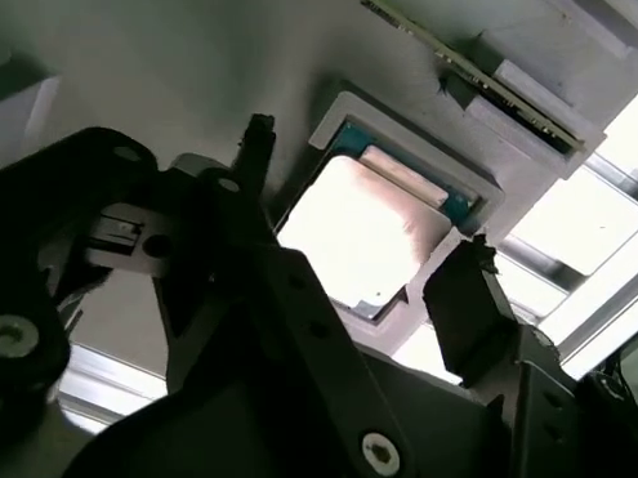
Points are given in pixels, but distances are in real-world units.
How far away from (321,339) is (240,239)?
0.093ft

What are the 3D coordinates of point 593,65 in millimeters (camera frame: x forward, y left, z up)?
(140, -76, 48)

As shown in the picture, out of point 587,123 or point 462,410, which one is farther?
point 587,123

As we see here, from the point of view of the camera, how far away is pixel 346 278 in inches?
6.31

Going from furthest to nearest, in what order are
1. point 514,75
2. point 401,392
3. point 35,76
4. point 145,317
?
point 145,317
point 35,76
point 514,75
point 401,392

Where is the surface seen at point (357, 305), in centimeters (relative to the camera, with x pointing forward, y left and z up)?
(16.8, -1.3, -2.2)

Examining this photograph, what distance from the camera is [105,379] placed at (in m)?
0.214

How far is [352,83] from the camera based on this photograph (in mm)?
143

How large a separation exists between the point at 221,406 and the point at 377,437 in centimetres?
2.1

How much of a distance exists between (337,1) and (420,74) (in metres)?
0.030

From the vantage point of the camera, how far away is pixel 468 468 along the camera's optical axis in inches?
2.95

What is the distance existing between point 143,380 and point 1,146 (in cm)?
11.6

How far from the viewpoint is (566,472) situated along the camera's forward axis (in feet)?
0.249

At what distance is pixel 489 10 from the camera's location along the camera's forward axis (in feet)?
0.436

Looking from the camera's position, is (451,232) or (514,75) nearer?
(514,75)

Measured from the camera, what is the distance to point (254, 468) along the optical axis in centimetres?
6.3

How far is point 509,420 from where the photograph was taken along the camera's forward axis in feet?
0.286

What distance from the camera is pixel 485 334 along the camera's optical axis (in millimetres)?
121

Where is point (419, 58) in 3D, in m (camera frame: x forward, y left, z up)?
(0.139, -0.028, 0.049)

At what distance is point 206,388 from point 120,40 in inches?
4.16

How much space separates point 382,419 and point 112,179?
6.2cm

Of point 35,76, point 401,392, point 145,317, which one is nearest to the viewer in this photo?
point 401,392

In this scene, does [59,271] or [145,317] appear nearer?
[59,271]
